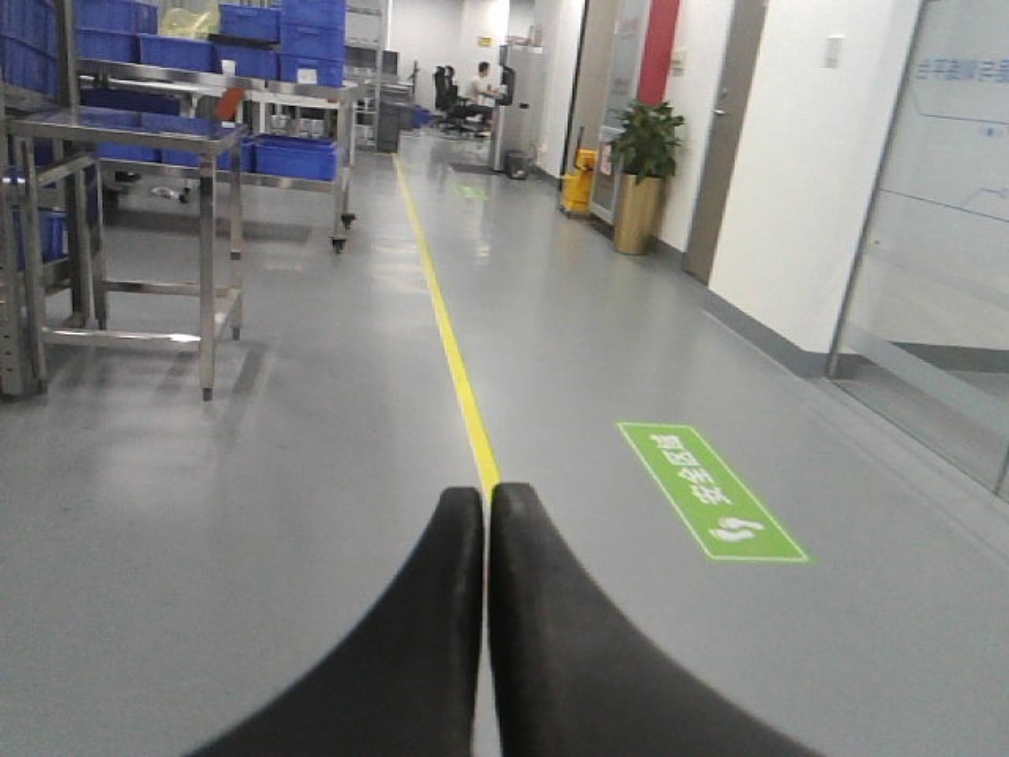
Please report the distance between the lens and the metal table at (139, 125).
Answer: 2.270 meters
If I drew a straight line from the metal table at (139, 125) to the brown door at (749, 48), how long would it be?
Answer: 3.313 meters
